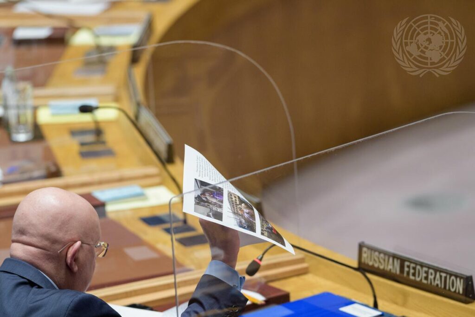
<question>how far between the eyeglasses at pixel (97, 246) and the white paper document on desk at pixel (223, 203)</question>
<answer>1.0 ft.</answer>
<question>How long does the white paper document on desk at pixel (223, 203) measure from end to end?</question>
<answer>0.9 ft.</answer>
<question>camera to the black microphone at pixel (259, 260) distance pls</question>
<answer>7.5 ft.</answer>
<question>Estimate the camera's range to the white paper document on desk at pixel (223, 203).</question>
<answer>6.8 ft.</answer>
